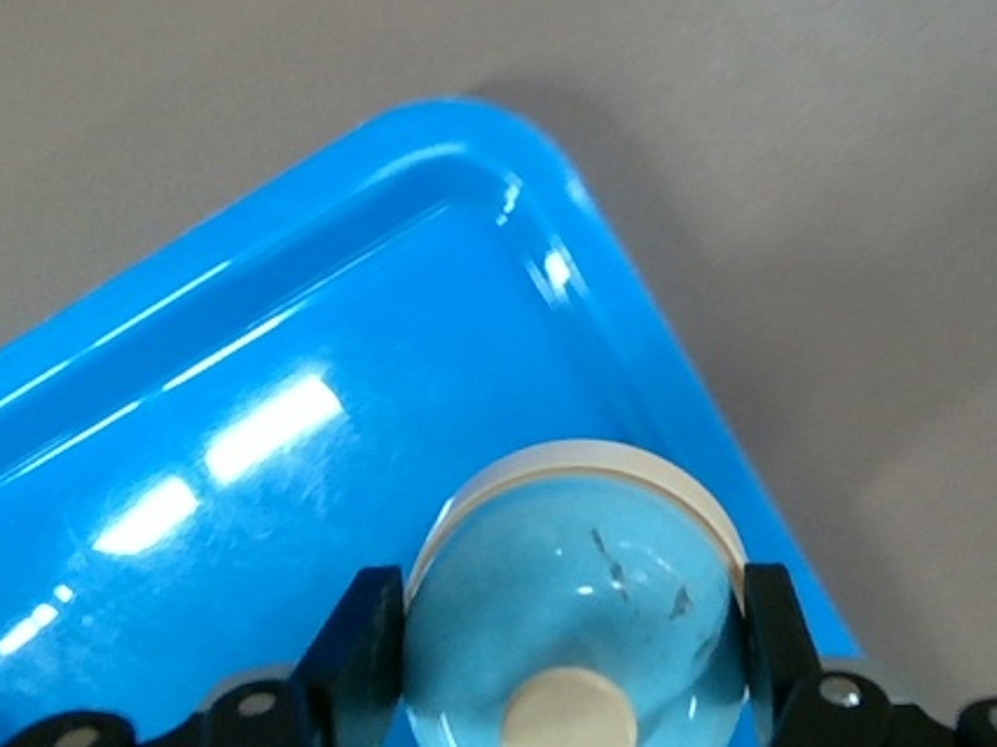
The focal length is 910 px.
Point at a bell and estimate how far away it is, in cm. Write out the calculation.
Position in the image: (560, 631)
Edge pixels: (406, 636), (743, 636)
Size in pixels = 743 - 406 = 337 px
Actual size ≈ 5.1 cm
Distance from the camera = focal length * actual size / size in pixels = 910 * 5.1 / 337 = 13.8 cm
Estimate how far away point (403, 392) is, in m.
0.248
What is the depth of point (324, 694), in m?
0.118
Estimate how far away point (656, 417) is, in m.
0.215
